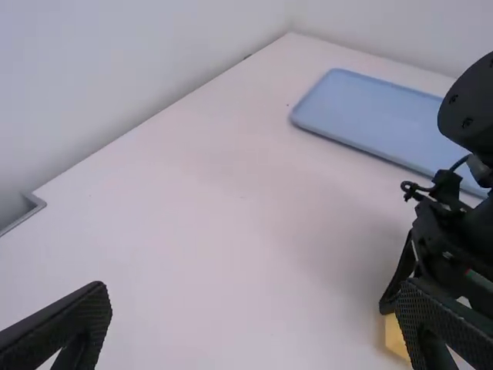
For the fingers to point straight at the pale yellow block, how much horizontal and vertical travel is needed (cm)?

right 11.9 centimeters, down 15.3 centimeters

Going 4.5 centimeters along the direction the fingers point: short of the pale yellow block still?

yes

